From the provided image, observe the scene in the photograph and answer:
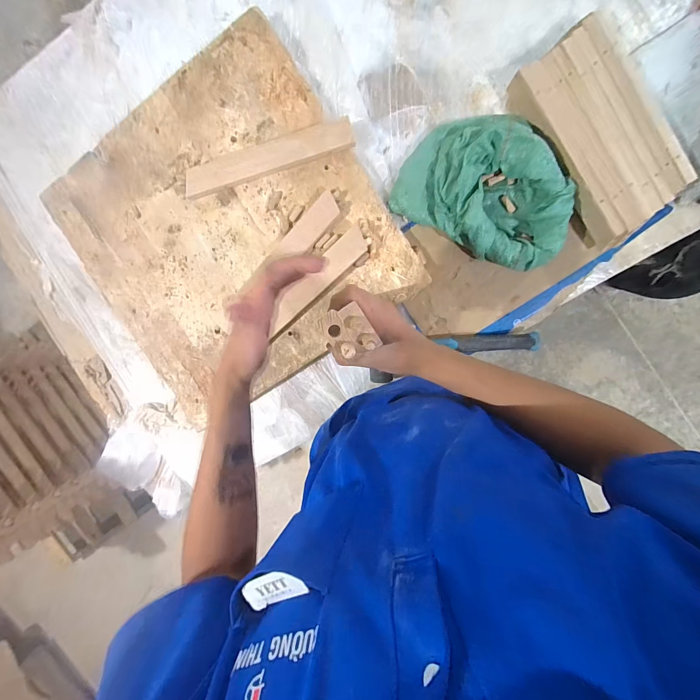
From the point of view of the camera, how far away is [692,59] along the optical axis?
59.8 cm

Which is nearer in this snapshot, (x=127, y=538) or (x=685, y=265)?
(x=685, y=265)

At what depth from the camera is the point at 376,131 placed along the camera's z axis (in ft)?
2.14

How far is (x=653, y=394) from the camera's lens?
1395mm

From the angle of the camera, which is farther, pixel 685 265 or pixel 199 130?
pixel 685 265

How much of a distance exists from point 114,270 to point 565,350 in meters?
1.56

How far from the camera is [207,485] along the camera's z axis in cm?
37.6

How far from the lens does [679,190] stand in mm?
582

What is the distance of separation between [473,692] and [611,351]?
161.2 cm

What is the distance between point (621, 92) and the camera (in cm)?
57.3

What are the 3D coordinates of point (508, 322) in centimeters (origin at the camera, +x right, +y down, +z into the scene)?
(31.4, -5.4, 66.7)

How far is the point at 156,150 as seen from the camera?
66.1 centimetres

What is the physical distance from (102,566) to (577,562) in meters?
2.41

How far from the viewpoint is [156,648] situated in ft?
0.94

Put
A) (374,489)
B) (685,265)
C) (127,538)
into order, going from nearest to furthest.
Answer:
(374,489)
(685,265)
(127,538)

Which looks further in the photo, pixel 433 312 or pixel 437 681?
pixel 433 312

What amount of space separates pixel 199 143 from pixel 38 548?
2.25 meters

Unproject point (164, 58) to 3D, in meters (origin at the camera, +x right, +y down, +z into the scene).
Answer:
(-0.372, -0.585, 0.677)

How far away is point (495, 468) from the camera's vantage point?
28.2 cm

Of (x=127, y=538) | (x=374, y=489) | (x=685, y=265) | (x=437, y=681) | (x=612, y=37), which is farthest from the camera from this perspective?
(x=127, y=538)

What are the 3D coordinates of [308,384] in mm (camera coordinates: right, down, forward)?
(-90, 74, 724)

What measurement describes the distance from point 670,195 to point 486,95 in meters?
0.37

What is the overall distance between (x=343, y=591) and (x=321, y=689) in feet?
0.15
